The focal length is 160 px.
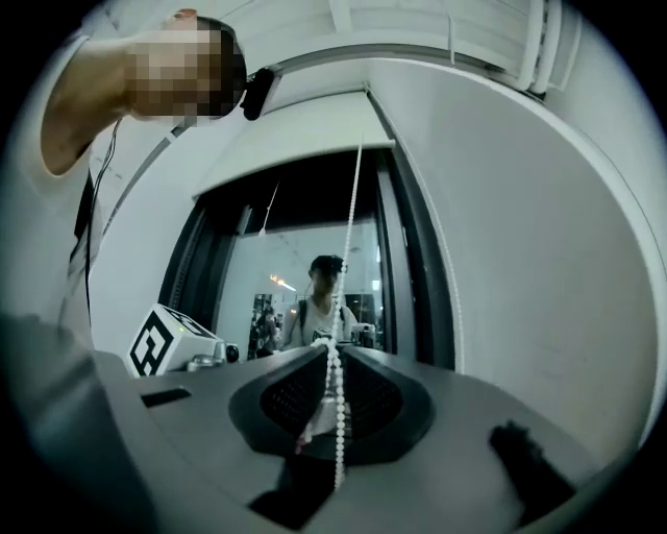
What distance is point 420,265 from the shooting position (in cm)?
25.0

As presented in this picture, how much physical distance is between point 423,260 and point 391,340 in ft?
0.52

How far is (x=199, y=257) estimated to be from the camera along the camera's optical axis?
483 mm

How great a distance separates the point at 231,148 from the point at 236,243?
0.47 metres

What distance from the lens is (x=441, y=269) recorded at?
22.6 cm

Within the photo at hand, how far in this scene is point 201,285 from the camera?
48.7 cm

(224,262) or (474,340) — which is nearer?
(474,340)

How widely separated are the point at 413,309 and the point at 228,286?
2.194ft

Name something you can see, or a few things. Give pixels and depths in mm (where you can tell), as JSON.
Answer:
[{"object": "dark glass", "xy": [261, 261]}, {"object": "covering", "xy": [303, 137], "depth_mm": 453}]

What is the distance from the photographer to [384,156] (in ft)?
1.34

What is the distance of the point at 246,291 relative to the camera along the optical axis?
0.56 m

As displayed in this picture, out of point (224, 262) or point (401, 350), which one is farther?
point (224, 262)

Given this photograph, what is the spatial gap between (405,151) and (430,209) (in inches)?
8.45

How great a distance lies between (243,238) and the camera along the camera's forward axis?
65.0cm

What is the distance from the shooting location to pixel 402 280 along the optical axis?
0.27 meters

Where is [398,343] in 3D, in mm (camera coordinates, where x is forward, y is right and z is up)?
(236, 106, -127)

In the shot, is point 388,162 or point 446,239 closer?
point 446,239

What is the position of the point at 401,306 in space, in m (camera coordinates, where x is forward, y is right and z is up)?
(0.256, 0.116, -0.067)
